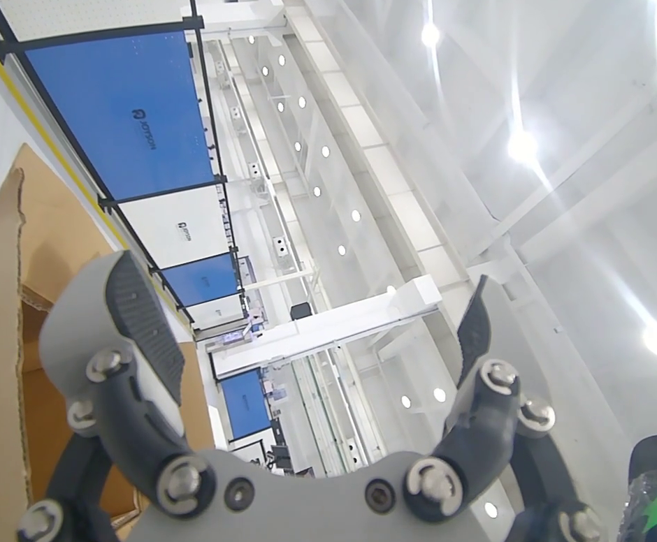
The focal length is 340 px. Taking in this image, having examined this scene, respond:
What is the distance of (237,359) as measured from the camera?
599.1 centimetres

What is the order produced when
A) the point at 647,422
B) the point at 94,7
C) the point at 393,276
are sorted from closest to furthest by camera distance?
the point at 94,7
the point at 647,422
the point at 393,276

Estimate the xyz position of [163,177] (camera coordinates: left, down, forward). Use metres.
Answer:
(1.429, -0.811, 2.762)

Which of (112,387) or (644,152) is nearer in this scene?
(112,387)

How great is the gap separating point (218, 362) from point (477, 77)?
6119 mm

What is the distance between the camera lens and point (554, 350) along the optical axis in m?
4.535

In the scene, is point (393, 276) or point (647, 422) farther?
point (393, 276)

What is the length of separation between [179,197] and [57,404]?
291.0cm

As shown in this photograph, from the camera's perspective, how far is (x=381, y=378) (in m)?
7.213

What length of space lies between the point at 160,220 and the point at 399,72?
4834 mm

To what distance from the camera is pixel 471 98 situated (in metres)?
4.724

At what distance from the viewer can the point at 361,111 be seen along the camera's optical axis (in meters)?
6.470

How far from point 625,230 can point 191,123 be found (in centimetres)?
450.8

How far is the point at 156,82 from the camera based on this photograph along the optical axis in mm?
2078

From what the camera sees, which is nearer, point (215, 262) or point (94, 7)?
point (94, 7)

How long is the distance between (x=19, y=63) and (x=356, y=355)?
6.962m

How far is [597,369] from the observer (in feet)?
13.913

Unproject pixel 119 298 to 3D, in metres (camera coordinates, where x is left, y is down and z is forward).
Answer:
(0.058, 0.008, 0.089)

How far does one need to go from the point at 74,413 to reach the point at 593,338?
5388 millimetres

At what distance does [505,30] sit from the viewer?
4106 millimetres

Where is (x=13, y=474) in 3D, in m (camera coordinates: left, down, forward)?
(0.136, 0.089, 0.130)

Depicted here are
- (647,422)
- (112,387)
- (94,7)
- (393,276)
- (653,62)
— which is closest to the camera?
(112,387)

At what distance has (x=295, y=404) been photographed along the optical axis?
23.524 ft
